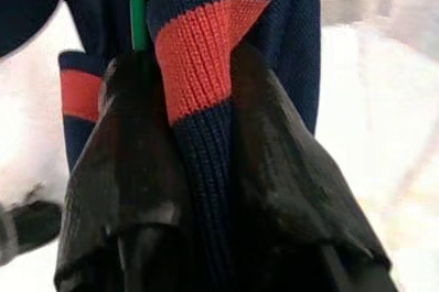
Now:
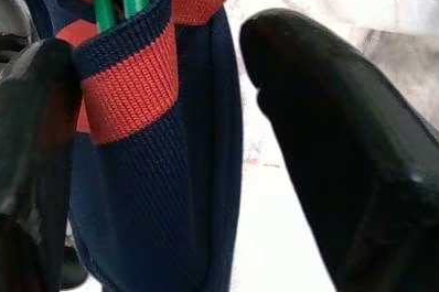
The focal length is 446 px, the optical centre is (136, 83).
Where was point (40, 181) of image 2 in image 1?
on the gripper
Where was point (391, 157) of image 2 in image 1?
on the gripper
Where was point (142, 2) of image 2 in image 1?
on the gripper
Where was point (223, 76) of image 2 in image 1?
moved
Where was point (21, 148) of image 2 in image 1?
on the gripper
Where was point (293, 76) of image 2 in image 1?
on the gripper
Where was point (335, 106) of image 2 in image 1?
on the gripper
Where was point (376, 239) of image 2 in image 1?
on the gripper
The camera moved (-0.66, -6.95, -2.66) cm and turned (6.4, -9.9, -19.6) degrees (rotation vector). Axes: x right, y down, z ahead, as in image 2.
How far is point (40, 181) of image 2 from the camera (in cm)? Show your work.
Same point in image 1: it moves with the camera, so can't triangulate
Estimated depth ≈ 6.1 cm
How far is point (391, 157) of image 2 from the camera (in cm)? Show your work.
Same point in image 1: it moves with the camera, so can't triangulate
Estimated depth ≈ 5.9 cm
